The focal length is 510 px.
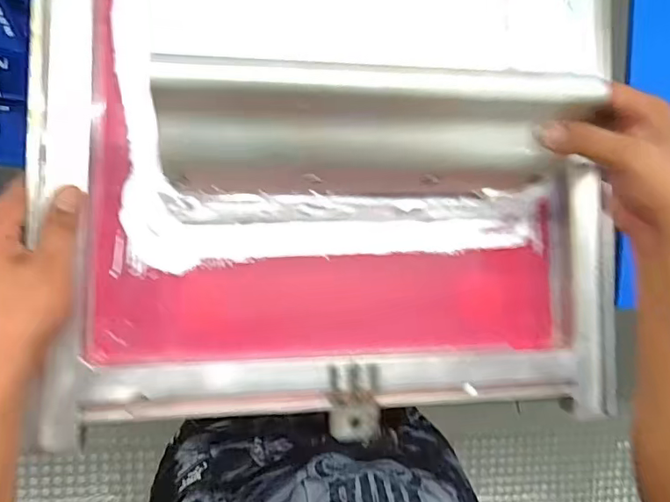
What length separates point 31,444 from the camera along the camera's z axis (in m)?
0.355

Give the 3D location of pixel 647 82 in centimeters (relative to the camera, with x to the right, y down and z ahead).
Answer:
(37.8, -20.4, 61.7)

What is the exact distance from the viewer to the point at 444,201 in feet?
1.417

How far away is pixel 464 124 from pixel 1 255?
0.326 metres

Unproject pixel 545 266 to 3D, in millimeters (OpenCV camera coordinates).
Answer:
(198, 14, 480)

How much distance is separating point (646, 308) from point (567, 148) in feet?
0.425

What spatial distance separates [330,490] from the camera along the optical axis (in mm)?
343

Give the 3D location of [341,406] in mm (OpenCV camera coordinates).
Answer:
(5, 124, 404)

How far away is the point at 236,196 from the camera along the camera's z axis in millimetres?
386

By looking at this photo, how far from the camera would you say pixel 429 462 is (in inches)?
21.02

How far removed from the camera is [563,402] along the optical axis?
1.513 feet

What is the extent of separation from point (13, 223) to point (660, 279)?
0.447m

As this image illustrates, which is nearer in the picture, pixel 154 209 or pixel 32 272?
pixel 32 272

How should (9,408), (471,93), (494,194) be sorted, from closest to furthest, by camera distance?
1. (9,408)
2. (471,93)
3. (494,194)

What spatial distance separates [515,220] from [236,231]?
0.252 meters

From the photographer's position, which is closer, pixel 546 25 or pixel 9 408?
pixel 9 408

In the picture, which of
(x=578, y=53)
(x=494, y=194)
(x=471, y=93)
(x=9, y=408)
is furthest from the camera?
(x=578, y=53)

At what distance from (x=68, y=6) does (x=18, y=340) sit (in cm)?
24.4

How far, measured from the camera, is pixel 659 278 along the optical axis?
1.183 ft

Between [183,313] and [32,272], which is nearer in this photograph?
[32,272]

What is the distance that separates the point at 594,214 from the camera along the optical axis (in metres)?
0.458

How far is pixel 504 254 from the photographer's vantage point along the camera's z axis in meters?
0.471

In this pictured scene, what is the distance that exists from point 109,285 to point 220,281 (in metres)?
0.086
